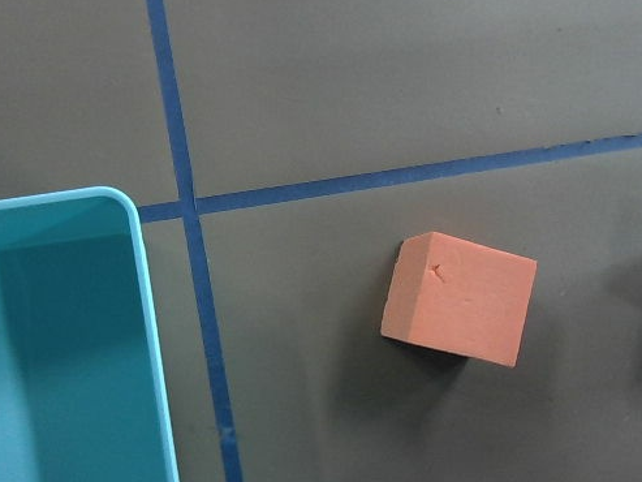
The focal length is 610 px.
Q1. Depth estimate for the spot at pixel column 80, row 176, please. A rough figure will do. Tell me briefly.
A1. 35 centimeters from the camera.

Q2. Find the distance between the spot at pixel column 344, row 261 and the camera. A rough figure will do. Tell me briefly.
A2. That's 38 centimeters.

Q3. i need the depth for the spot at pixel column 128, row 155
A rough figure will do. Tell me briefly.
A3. Around 36 centimeters.

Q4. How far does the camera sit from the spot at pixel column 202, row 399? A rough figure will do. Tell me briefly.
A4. The spot at pixel column 202, row 399 sits about 35 centimeters away.

